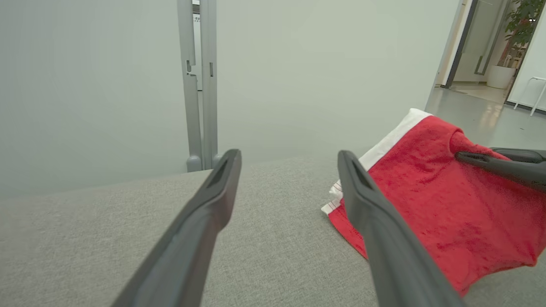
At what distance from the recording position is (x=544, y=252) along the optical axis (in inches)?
11.04

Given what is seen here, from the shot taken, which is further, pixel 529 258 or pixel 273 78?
pixel 273 78

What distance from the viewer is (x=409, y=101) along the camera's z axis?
0.98m

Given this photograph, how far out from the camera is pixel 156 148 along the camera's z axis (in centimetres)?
64.8

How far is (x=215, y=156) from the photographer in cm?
71.5

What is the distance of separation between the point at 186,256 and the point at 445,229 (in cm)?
27.0

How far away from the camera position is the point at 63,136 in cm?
54.6

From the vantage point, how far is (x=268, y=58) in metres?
0.65

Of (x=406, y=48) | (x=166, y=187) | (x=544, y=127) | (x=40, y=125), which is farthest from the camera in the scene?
(x=544, y=127)

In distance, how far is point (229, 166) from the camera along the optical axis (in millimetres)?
94

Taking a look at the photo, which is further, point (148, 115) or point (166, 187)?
point (148, 115)

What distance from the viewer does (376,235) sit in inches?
2.89

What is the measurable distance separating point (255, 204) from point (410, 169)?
0.635ft

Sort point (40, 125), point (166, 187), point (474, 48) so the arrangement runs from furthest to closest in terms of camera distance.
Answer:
point (474, 48) → point (40, 125) → point (166, 187)

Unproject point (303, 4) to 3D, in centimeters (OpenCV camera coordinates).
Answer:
(8.2, -40.2, 62.6)

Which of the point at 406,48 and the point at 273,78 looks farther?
the point at 406,48

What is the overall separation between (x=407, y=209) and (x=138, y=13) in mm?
617

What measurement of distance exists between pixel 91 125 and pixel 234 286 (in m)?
0.55

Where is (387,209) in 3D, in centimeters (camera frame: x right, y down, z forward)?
(3.7, 1.8, 7.7)

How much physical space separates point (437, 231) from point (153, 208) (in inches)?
12.79

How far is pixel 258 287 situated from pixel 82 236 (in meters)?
0.20

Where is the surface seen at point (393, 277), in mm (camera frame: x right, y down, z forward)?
(32, 32, 62)

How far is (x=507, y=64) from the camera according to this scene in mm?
3449
